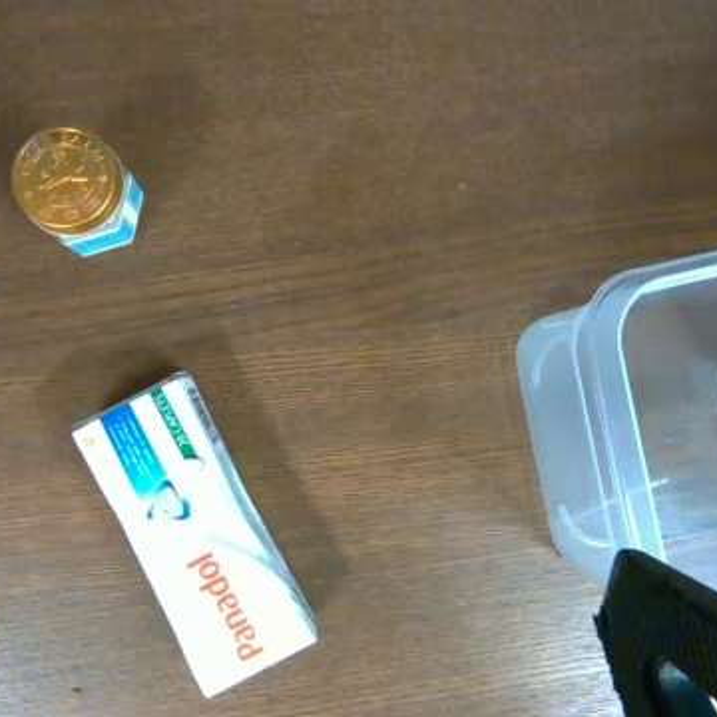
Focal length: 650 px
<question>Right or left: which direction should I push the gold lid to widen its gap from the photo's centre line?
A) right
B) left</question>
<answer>B) left</answer>
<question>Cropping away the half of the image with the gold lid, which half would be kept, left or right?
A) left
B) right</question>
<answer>B) right</answer>
